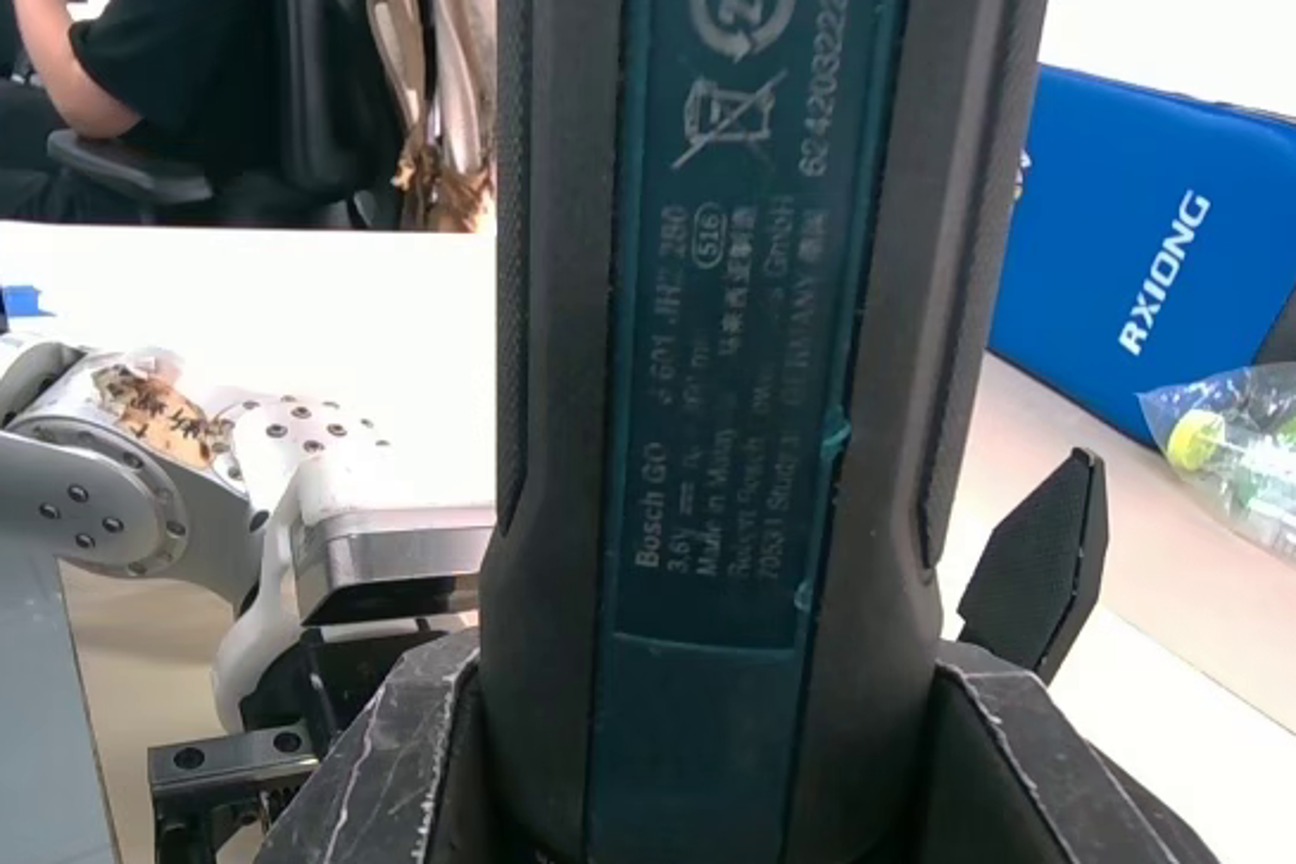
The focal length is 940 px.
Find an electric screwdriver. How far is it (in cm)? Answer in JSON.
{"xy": [757, 177], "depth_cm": 5.7}
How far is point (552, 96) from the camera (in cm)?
5.8
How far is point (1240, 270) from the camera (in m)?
0.54
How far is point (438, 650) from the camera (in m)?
0.08
